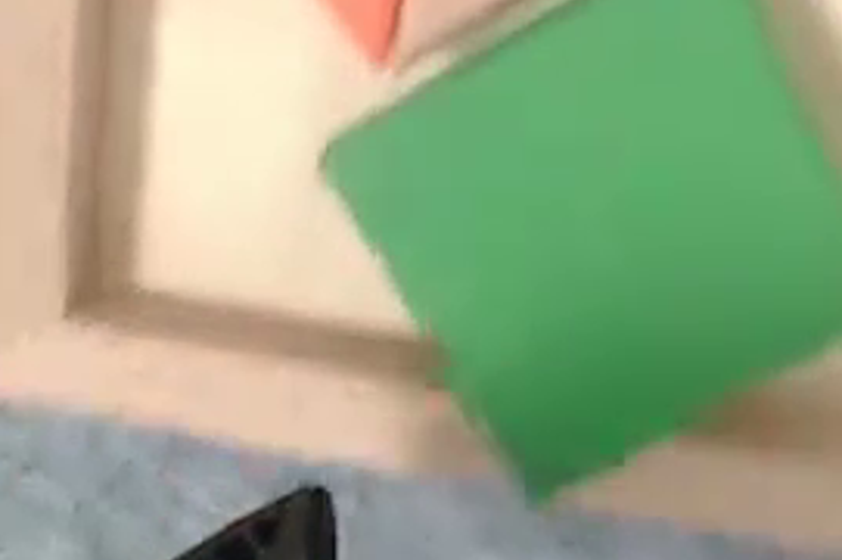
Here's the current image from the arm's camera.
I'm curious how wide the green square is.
About 3.8 centimetres.
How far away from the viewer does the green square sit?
The camera is 12.0 centimetres from the green square.
